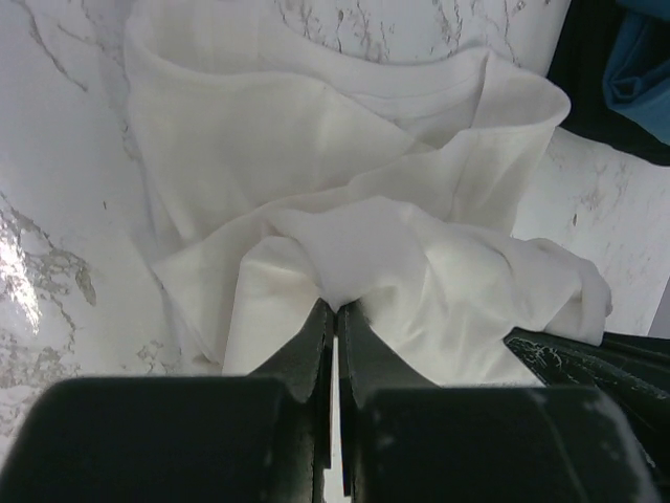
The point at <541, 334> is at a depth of 196 millimetres.
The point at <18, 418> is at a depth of 180 millimetres.
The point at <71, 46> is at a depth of 142 millimetres.
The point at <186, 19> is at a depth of 157 millimetres.
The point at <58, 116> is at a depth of 148 millimetres.
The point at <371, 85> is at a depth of 209 millimetres.
